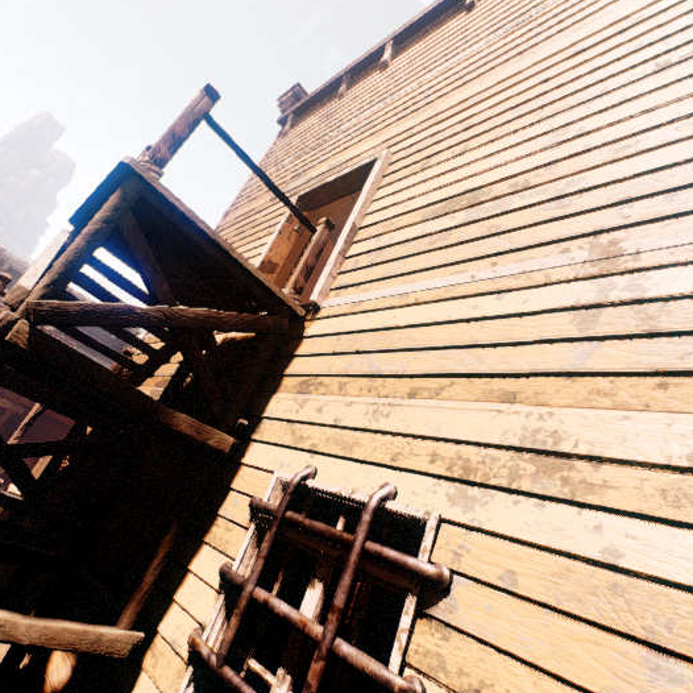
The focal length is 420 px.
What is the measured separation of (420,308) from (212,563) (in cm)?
244

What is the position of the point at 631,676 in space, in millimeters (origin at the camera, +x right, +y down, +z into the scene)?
(969, 1122, 1494)

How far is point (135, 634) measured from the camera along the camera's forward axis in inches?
114

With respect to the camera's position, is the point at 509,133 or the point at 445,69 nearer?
the point at 509,133

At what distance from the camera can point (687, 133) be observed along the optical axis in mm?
2605

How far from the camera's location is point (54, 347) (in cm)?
259

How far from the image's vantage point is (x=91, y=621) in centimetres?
363

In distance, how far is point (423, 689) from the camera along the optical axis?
1824 mm

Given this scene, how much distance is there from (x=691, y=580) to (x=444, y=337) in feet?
5.63

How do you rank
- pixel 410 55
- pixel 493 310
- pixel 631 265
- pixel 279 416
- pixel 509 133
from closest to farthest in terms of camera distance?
pixel 631 265
pixel 493 310
pixel 279 416
pixel 509 133
pixel 410 55

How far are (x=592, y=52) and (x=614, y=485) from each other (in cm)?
382

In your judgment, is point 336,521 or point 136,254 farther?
point 336,521

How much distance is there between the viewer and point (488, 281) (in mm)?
2959

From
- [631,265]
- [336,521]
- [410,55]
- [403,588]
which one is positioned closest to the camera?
[403,588]

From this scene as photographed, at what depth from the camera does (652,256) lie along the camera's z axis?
2.30m

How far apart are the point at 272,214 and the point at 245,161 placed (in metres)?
3.06

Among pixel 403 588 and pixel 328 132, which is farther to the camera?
pixel 328 132

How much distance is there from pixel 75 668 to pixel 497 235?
15.7 feet

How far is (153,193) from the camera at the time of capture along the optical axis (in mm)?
3160

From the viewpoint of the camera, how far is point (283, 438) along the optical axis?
11.1 feet

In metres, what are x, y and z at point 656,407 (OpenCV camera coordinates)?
(1.36, 0.27, 1.91)

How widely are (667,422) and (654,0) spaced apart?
151 inches

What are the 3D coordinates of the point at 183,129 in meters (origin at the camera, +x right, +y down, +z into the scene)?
(-1.34, -1.78, 3.38)
